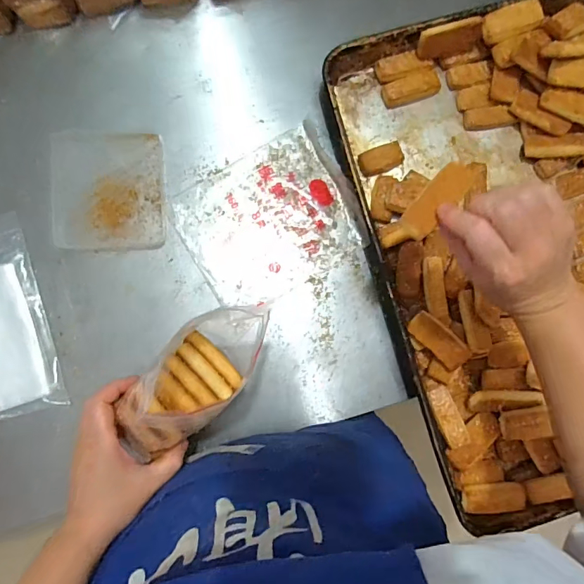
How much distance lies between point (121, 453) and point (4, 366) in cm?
21.6

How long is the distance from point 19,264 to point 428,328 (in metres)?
0.487

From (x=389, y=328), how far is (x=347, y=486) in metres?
0.228

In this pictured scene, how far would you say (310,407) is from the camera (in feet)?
1.766

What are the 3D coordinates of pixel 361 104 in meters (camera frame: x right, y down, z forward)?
(0.089, -0.241, 0.572)

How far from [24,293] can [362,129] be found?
460 millimetres

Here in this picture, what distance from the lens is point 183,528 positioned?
35.9 cm

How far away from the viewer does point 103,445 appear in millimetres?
399

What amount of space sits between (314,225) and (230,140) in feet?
0.493

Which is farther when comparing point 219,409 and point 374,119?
point 374,119

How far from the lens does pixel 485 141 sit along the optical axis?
580 millimetres

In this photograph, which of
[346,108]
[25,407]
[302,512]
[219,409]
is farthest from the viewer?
[346,108]

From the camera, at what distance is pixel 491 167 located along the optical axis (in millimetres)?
581

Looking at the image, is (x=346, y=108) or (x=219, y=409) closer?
(x=219, y=409)

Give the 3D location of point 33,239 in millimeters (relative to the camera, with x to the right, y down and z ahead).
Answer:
(-310, -63, 532)

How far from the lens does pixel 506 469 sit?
53.9cm

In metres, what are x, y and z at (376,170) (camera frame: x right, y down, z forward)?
(0.105, -0.151, 0.554)

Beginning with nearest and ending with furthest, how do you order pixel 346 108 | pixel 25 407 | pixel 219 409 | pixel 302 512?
pixel 302 512 → pixel 219 409 → pixel 25 407 → pixel 346 108

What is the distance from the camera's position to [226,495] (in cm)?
36.7

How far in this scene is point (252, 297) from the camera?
21.48 inches

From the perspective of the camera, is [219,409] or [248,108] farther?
[248,108]

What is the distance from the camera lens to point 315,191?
560mm

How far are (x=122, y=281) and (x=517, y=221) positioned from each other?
433mm
